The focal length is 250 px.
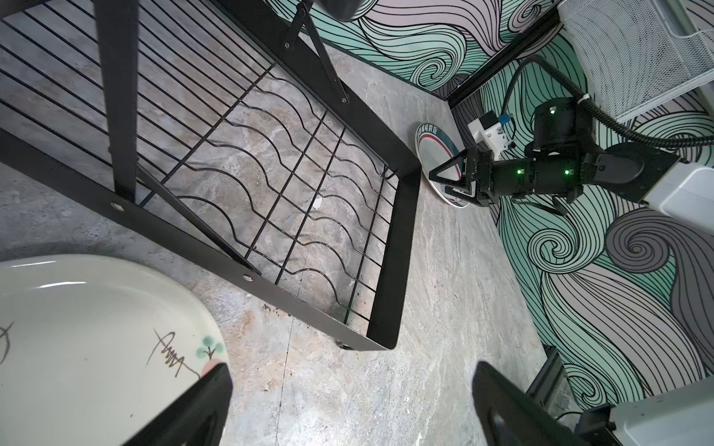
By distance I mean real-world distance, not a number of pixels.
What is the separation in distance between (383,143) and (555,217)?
549 millimetres

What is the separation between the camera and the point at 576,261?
2.048ft

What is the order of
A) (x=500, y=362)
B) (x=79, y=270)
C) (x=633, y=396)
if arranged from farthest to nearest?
1. (x=633, y=396)
2. (x=500, y=362)
3. (x=79, y=270)

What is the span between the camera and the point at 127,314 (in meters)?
0.19

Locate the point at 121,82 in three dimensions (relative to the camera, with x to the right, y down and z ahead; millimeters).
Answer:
(-87, -52, 95)

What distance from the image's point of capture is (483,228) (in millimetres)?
631

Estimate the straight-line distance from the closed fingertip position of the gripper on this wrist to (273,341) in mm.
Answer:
184

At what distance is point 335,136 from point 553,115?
318 millimetres

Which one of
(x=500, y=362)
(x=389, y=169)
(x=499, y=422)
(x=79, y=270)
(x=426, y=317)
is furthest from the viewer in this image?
(x=500, y=362)

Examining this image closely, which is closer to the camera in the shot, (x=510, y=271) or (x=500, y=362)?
(x=500, y=362)

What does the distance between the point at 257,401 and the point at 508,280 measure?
61.7 centimetres

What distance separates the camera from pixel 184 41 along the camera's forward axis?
0.952ft

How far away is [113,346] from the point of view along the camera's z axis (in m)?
0.18

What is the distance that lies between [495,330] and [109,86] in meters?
0.62

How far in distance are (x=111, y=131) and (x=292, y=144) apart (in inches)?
8.84

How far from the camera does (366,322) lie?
32.6cm

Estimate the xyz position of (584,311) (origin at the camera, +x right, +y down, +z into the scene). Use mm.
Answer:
(575, 190, 620)

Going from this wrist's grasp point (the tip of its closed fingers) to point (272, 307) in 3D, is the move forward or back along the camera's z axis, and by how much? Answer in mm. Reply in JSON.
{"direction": "forward", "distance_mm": 167}

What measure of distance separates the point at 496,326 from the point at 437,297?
19.2cm

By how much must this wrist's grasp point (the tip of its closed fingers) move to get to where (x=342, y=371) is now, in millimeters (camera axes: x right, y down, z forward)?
(-10, 101, 192)

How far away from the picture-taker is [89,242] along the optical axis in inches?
7.67

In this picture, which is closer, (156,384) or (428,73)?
(156,384)

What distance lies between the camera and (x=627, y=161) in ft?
1.01

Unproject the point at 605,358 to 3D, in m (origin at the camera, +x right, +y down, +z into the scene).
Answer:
(0.604, 0.288, 0.596)

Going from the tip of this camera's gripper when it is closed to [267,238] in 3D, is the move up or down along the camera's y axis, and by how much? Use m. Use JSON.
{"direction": "up", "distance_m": 0.041}

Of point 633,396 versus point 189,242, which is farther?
point 633,396

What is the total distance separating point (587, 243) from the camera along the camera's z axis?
0.61 metres
